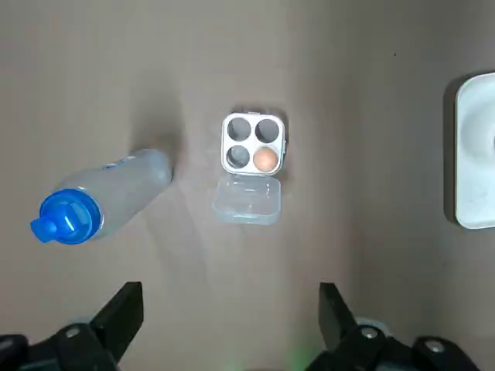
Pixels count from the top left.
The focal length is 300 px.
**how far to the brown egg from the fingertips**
Approx. 0.357 m.

